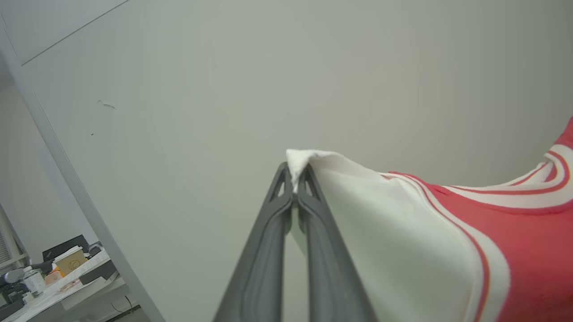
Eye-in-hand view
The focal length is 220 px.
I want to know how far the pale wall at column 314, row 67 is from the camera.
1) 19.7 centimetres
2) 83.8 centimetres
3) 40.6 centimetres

3) 40.6 centimetres

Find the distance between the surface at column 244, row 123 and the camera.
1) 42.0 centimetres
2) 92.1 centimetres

1) 42.0 centimetres

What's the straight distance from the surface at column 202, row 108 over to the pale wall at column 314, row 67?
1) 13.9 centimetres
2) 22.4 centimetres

2) 22.4 centimetres

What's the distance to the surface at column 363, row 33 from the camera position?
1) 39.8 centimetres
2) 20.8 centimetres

1) 39.8 centimetres

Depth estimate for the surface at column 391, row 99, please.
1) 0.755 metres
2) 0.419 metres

2) 0.419 metres

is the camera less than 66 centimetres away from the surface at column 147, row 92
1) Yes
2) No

1) Yes

